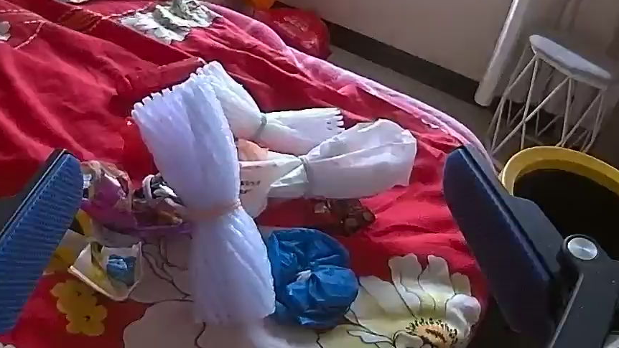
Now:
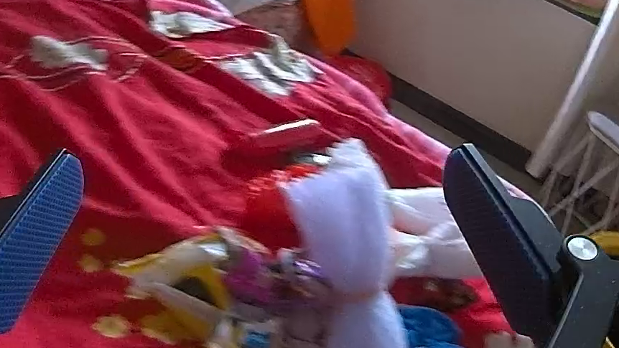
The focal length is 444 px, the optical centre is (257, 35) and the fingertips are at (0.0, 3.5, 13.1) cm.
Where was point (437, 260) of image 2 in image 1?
[317, 178]
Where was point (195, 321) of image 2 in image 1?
[69, 251]
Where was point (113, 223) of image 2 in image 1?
out of view
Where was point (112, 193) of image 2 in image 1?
out of view
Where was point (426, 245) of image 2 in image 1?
[302, 163]
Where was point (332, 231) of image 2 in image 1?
[176, 148]
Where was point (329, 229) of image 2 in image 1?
[173, 147]
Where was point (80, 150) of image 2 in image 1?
out of view
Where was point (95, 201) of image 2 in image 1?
out of view
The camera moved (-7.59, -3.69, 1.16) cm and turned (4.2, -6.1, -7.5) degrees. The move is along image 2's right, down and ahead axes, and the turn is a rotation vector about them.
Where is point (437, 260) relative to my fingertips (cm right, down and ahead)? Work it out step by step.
Match in image 1: (317, 178)
Lens distortion: too large to triangulate
Estimated depth ≈ 28.8 cm
Right of the camera ≈ 13.8 cm
Down from the camera ≈ 17.3 cm
Offset = (right, down, depth) − fingertips = (13.8, 17.3, 28.8) − (0.0, 3.5, 13.1) = (13.8, 13.8, 15.7) cm
Between the fingers? no
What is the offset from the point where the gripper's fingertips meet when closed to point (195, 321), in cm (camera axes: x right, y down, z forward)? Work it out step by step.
Match in image 1: (69, 251)
Lens distortion: too large to triangulate
Estimated depth ≈ 22.8 cm
Right of the camera ≈ -3.8 cm
Down from the camera ≈ 17.5 cm
Offset = (right, down, depth) − fingertips = (-3.8, 17.5, 22.8) − (0.0, 3.5, 13.1) = (-3.8, 14.0, 9.7) cm
Between the fingers? no
